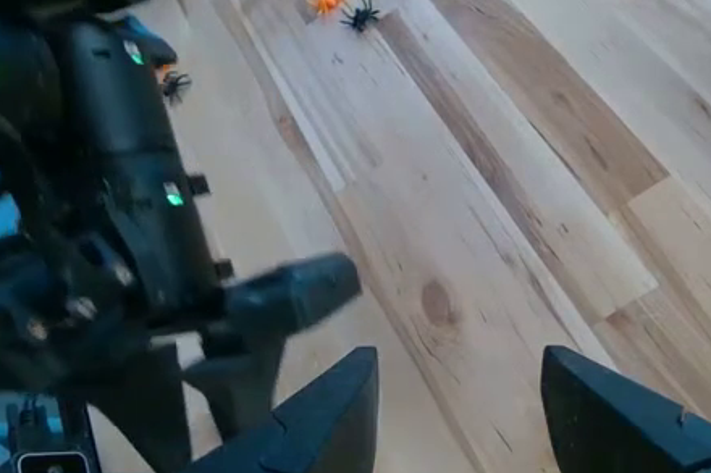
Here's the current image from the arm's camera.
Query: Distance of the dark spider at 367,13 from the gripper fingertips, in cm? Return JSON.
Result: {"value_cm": 37.3}
